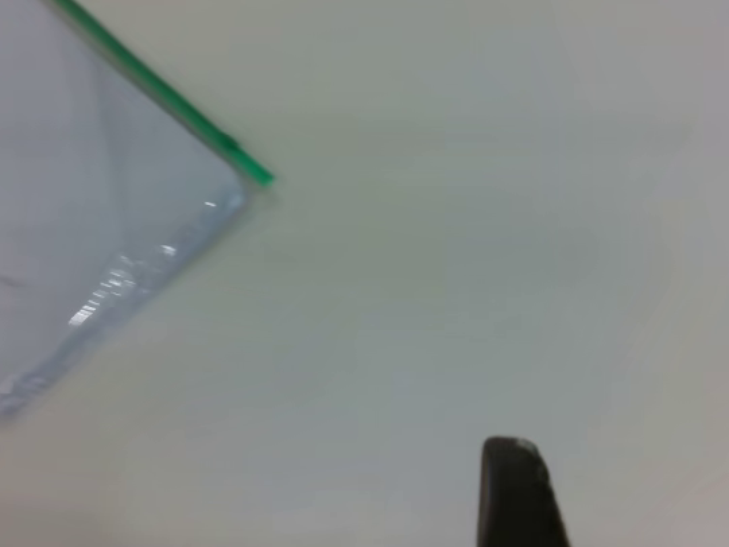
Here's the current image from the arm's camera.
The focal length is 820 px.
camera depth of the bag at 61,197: 51.3 cm
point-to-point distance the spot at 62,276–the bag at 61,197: 5.4 cm
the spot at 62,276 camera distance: 49.3 cm
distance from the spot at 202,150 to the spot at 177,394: 15.9 cm
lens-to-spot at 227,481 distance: 44.5 cm
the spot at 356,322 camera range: 47.7 cm
